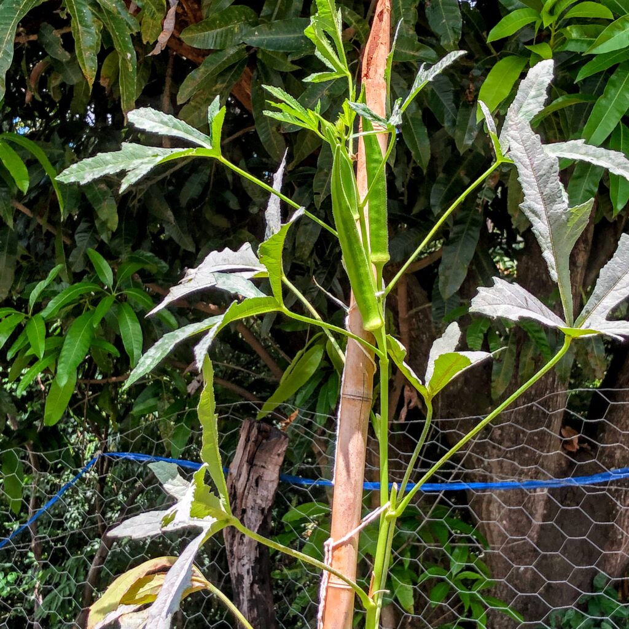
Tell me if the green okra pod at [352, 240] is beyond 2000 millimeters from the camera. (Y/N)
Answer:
N
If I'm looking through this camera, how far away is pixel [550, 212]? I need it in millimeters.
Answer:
831 millimeters
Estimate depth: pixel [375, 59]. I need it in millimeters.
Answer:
1019 millimeters
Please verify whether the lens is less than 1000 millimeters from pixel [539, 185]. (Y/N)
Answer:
Y
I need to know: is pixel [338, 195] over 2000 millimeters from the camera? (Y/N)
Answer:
N
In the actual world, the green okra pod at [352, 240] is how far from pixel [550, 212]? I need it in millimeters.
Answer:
169 millimeters
